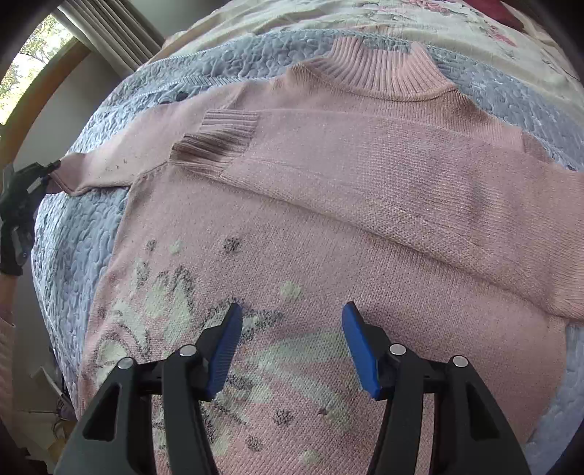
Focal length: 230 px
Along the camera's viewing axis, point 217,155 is 20.0 cm out.
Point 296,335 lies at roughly 13.2 cm from the camera.
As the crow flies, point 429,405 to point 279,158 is 21.7 cm.
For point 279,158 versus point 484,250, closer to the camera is point 484,250.
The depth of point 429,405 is 9.2 cm.
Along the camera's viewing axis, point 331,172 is 16.6 cm out.
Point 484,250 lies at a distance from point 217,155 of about 24.3 cm.
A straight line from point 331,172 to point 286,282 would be 9.1 cm long.
